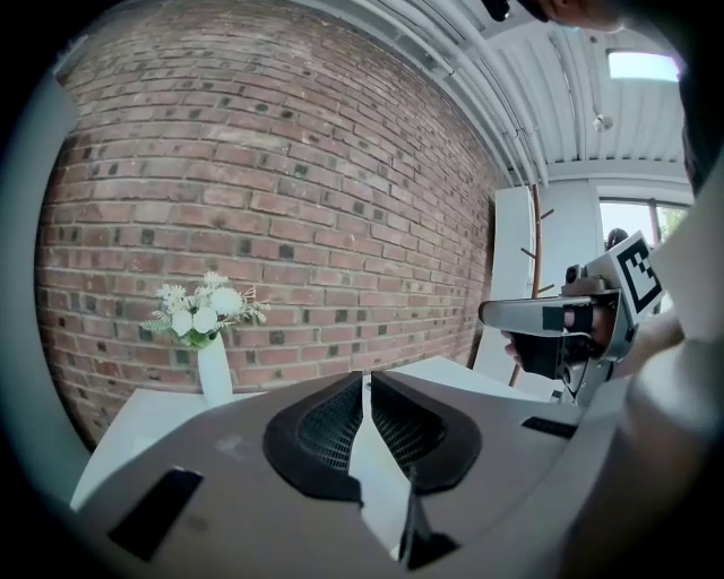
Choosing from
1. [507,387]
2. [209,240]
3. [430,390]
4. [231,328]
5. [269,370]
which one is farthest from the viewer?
[507,387]

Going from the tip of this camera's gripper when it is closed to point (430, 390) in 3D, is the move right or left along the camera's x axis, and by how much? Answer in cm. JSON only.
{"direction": "right", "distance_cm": 2.4}

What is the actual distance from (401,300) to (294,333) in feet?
1.339

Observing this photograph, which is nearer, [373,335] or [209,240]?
[209,240]

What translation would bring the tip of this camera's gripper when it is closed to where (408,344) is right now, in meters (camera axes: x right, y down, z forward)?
(0.191, 0.198, 0.618)

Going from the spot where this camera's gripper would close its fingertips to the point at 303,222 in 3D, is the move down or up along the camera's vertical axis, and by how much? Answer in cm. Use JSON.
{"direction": "up", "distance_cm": 23.2}

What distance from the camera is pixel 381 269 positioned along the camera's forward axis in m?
0.594

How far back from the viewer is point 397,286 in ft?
2.115

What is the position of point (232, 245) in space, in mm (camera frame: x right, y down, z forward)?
(-315, -101, 344)

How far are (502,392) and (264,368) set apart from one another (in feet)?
2.687

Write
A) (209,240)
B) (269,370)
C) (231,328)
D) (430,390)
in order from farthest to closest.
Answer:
1. (269,370)
2. (231,328)
3. (209,240)
4. (430,390)

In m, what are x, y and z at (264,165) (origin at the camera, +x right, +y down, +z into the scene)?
(-0.257, -0.317, 0.348)

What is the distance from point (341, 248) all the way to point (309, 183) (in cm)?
20.7

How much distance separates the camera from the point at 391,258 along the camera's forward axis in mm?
612

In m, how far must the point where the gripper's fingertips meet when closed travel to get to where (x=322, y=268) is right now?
0.405

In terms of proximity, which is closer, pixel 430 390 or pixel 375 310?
pixel 430 390

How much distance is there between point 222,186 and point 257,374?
0.501 meters

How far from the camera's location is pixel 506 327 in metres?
0.126

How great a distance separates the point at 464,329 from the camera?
103.2cm

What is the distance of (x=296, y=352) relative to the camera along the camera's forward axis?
1.518 feet

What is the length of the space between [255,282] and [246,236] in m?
0.114

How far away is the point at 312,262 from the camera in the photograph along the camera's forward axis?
1.510 feet

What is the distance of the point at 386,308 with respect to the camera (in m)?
0.626

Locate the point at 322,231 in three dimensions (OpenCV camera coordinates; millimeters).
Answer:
(-116, -161, 462)

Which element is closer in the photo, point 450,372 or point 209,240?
point 209,240

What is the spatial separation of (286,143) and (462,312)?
1.165 meters

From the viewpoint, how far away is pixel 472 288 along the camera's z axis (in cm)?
102.1
